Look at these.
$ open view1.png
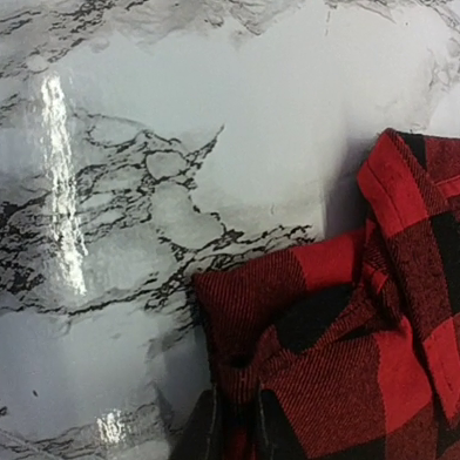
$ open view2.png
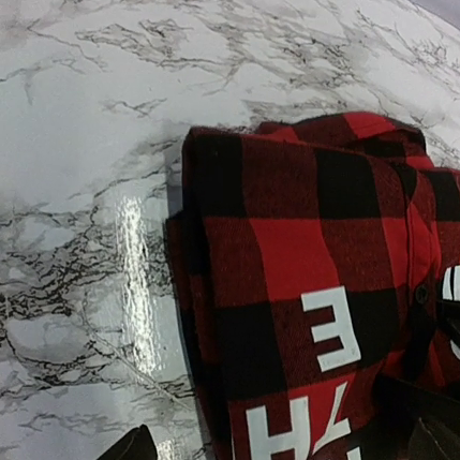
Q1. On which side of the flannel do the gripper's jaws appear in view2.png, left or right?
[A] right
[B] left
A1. [B] left

